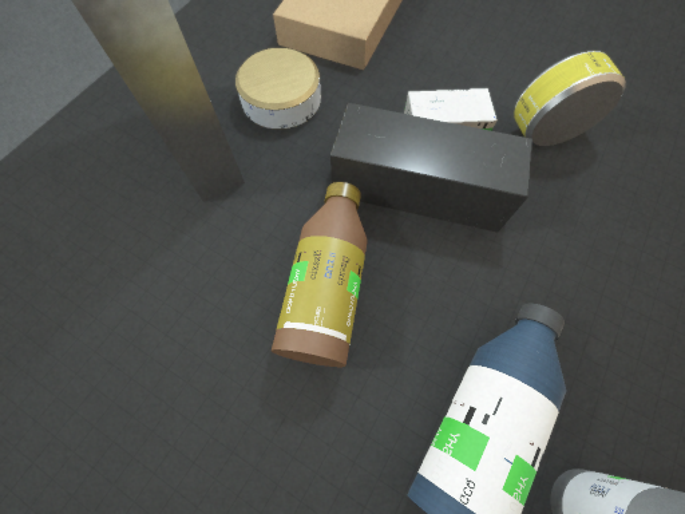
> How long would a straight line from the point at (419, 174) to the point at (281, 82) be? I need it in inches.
7.0 in
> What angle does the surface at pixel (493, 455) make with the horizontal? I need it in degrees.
9°
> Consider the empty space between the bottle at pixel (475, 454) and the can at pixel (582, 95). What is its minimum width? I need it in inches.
6.7 in
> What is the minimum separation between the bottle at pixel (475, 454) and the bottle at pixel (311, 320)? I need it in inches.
3.0 in
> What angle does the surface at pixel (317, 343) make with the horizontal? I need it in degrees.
15°
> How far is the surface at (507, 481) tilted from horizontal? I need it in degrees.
15°
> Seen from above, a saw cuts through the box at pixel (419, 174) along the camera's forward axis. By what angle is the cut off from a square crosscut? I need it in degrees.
15°
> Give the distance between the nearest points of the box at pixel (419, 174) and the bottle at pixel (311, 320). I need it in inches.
0.4 in
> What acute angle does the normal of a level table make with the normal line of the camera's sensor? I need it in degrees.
23°
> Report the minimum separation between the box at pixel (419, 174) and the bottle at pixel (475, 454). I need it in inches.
3.0 in
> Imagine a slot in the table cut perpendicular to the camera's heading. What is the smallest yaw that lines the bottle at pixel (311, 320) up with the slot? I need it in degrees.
80°
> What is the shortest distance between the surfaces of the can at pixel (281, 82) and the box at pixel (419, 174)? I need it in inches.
2.1 in
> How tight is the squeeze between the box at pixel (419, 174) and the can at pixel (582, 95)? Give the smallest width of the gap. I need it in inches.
1.5 in
